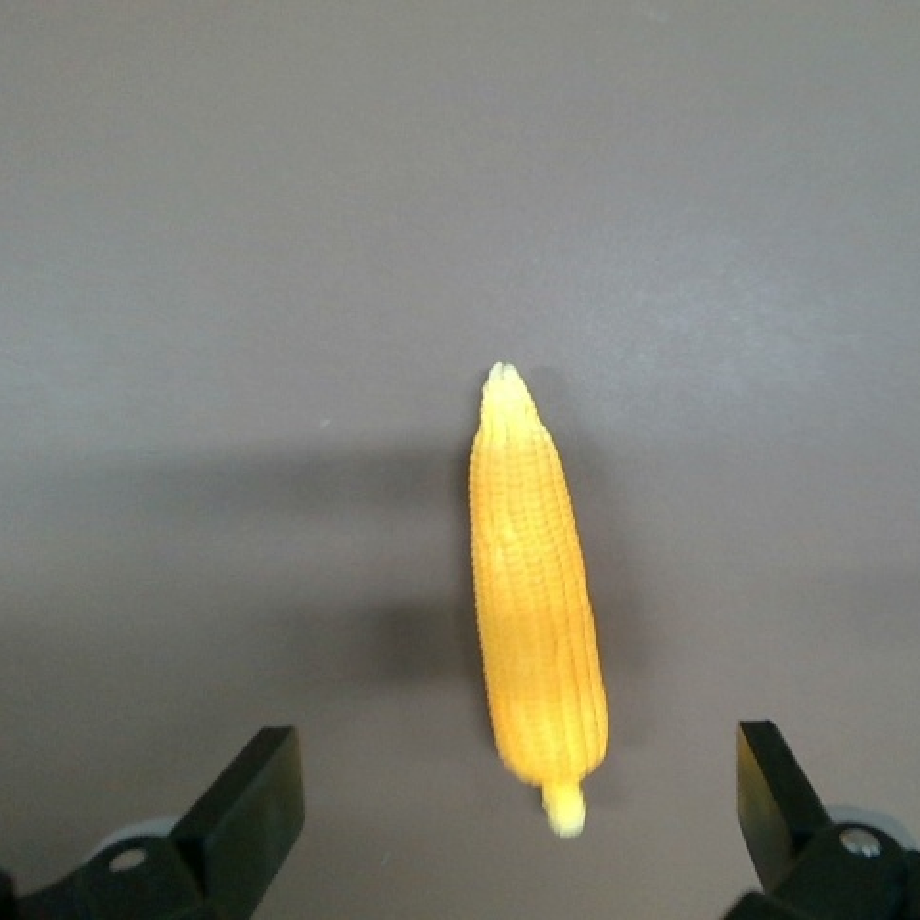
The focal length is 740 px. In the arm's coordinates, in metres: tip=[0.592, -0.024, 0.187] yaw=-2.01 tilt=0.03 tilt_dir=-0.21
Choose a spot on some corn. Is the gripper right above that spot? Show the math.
Corn: pixel (533, 589)
Where the gripper would land: (542, 584)
Error right in the image ≈ -0.004 m
Error up in the image ≈ -0.002 m
Image right, in the arm's axes = (cos(yaw), sin(yaw)) = (cos(-2.01), sin(-2.01)) = (-0.425, -0.905)
Image up, in the arm's axes = (-sin(yaw), cos(yaw)) = (0.905, -0.425)
Move = error right × image right + error up × image up = -0.004 × (-0.425, -0.905) + (-0.002) × (0.905, -0.425) = (0.000, 0.004) m
Goal = tip + move = (0.592, -0.024) + (0.000, 0.004) = (0.592, -0.020) m
Length of the move = √(0.000² + 0.004²) = 0.004 m
Lined up (within 0.02 m)? 0.004 < 0.02, so yes
